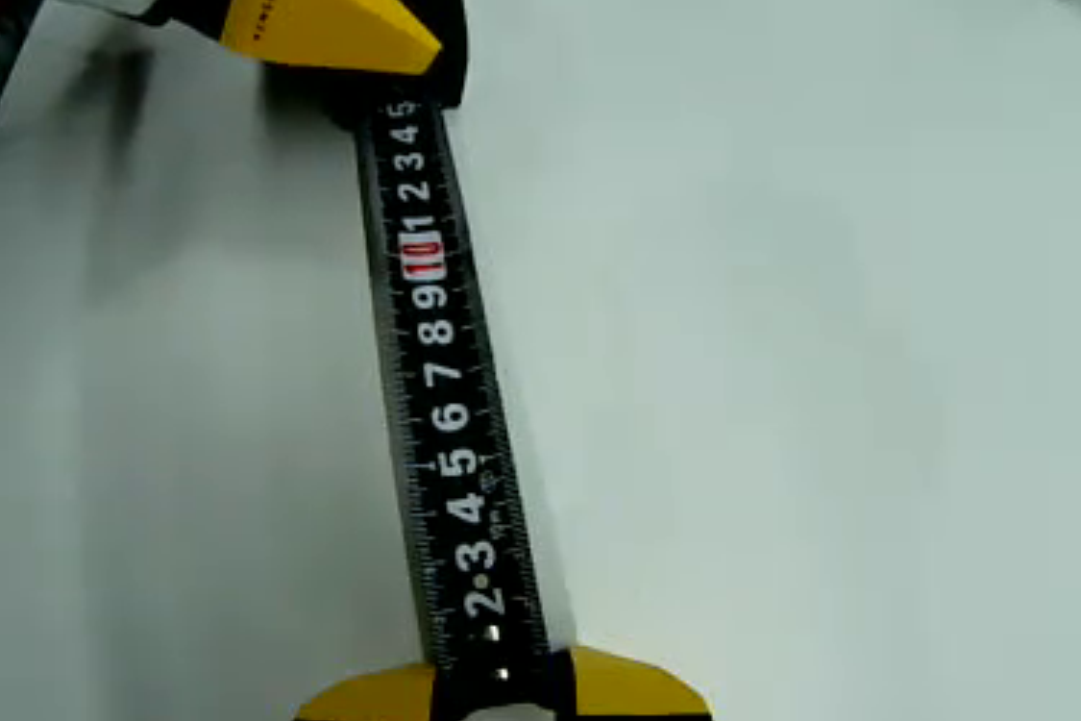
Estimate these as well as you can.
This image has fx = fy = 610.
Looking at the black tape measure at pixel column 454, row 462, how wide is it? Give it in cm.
Approx. 2 cm.
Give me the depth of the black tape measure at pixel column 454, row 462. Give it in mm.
Approx. 116 mm.
